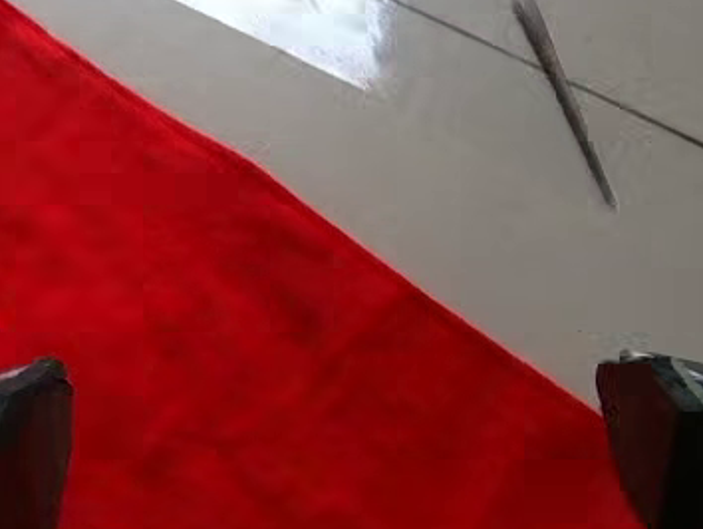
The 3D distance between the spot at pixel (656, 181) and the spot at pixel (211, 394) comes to 10.3 cm.
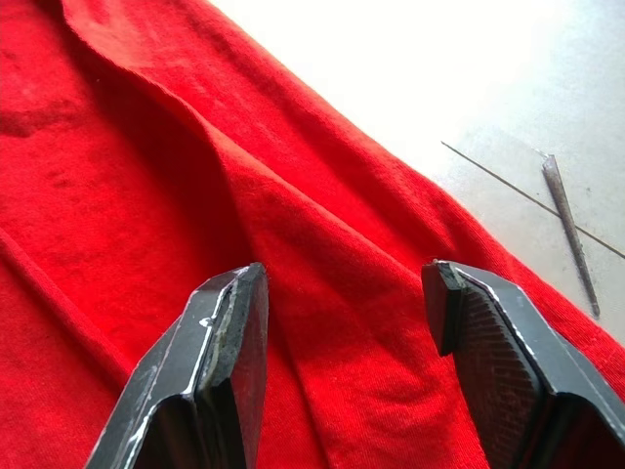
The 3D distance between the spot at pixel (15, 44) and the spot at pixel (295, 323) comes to 18.7 cm.
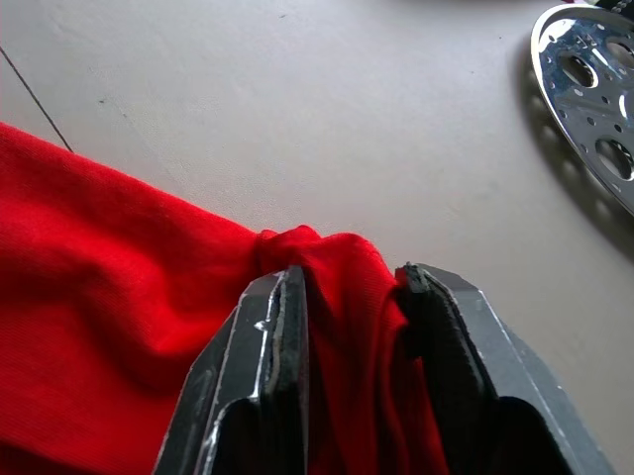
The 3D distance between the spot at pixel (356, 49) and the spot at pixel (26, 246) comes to 15.3 cm.
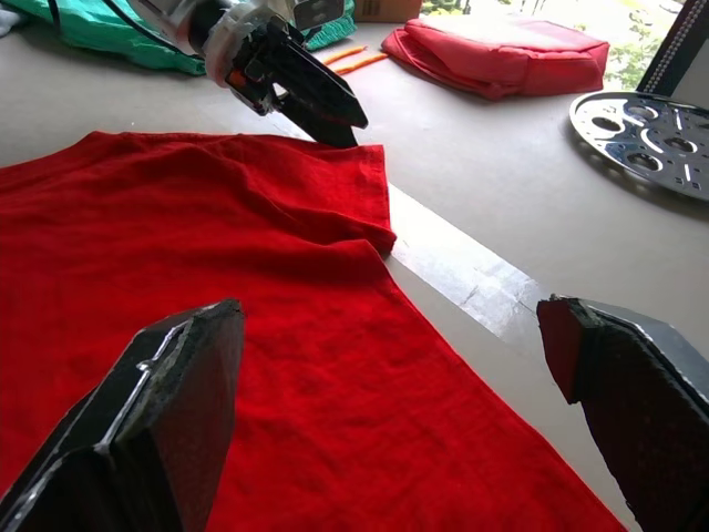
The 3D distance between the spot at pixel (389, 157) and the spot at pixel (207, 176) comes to 14.4 cm.
